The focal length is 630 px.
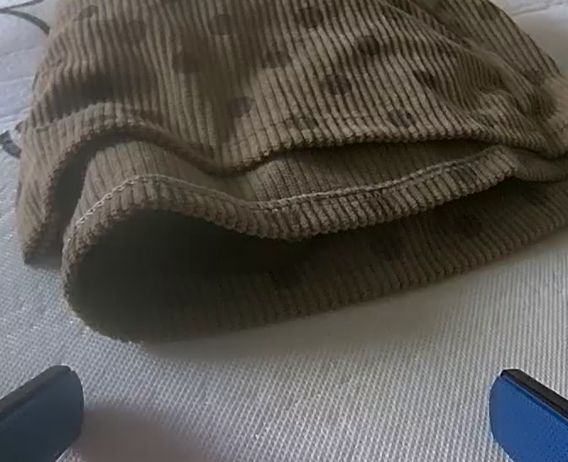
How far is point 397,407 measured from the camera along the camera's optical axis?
0.524 feet

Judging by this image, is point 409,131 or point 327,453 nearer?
point 327,453

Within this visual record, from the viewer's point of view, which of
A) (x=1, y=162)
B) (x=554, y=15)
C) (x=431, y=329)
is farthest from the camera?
(x=554, y=15)

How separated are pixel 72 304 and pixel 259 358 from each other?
52 millimetres

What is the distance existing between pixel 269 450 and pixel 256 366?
1.03 inches

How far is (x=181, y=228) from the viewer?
176 mm

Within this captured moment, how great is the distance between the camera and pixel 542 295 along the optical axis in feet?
0.620

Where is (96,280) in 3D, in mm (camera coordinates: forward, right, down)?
(167, -51, 13)

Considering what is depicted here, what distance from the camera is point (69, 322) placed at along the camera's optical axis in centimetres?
17.8

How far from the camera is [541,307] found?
0.610ft

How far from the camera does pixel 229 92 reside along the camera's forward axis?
20.9cm

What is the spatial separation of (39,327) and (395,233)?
0.114m

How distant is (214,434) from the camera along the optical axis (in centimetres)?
15.4

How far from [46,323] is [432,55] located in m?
0.164

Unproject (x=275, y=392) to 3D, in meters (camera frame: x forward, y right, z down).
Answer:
(0.163, -0.002, 0.042)

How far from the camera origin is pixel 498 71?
243 millimetres

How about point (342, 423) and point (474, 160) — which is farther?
point (474, 160)

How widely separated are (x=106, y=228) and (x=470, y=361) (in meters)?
0.104

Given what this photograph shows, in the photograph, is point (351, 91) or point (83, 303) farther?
point (351, 91)

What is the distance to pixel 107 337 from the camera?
0.175 meters

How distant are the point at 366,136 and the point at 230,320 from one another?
0.069 meters

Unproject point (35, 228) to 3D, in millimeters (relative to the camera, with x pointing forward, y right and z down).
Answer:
(189, -78, -1)

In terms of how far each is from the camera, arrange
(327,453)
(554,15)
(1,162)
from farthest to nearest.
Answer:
(554,15) → (1,162) → (327,453)
